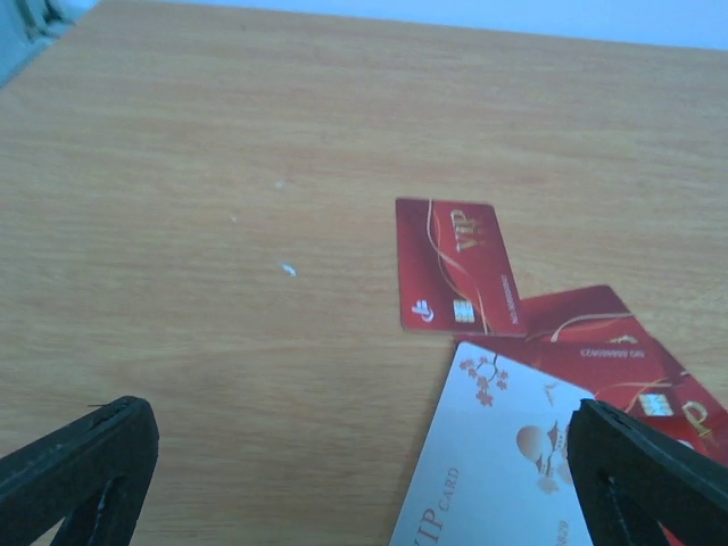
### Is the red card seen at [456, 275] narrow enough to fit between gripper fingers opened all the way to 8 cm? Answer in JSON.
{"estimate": true}

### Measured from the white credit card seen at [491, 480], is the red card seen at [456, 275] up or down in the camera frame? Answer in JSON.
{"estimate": "up"}

